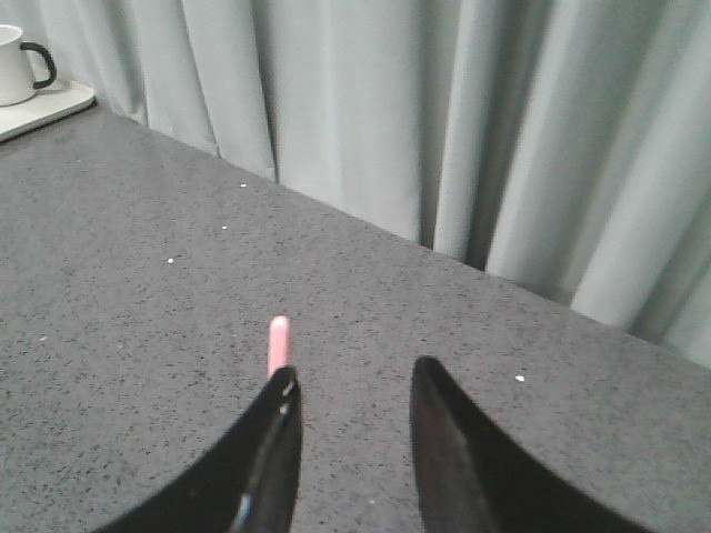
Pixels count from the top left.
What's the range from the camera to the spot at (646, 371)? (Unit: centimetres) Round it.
roughly 45 centimetres
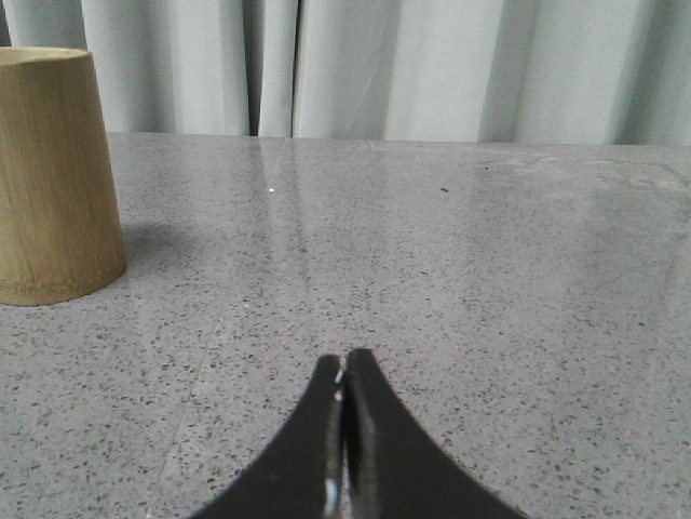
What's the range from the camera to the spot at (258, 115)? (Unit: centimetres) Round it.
roughly 67 centimetres
